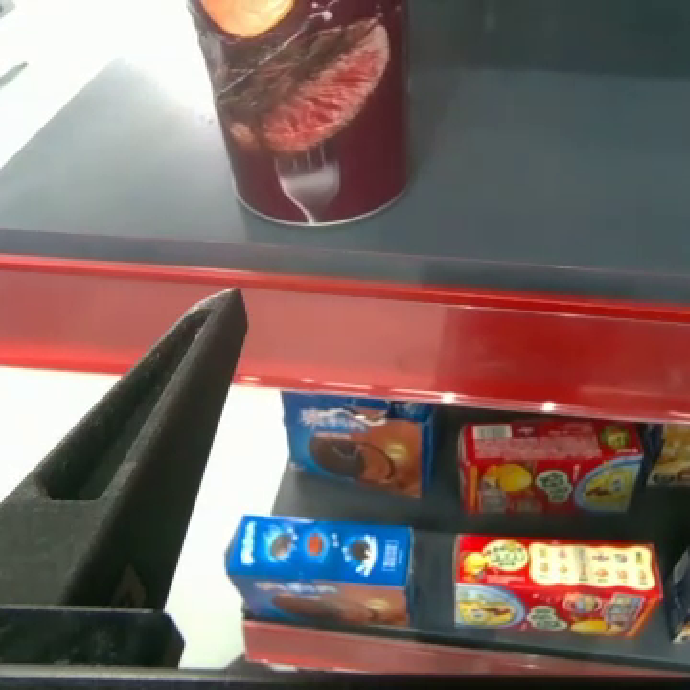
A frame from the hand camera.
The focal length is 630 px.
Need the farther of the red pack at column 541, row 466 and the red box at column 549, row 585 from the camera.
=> It's the red pack.
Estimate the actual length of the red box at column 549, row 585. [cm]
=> Approximately 15.6 centimetres.
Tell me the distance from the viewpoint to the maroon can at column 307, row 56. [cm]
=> It's about 18.1 centimetres away.
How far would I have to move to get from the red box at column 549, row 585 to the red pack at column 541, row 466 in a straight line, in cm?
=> My estimate is 11.0 centimetres.
